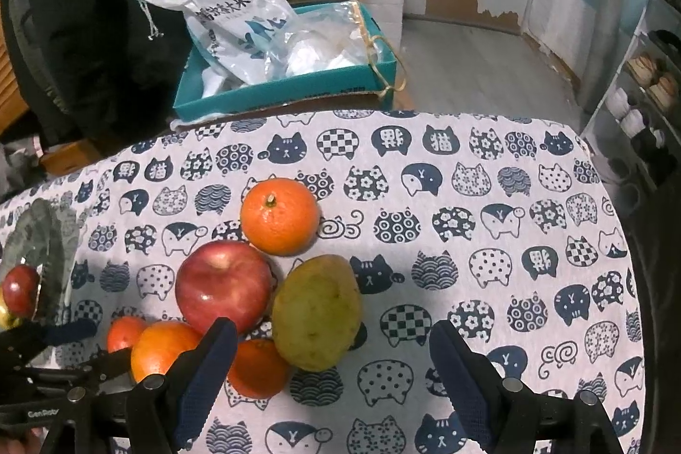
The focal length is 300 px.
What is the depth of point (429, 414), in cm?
18.6
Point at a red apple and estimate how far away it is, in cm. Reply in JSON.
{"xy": [223, 287], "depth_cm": 18.0}
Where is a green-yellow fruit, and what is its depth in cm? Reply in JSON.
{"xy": [317, 311], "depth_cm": 17.1}
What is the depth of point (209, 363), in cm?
8.7
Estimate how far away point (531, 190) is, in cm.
24.7
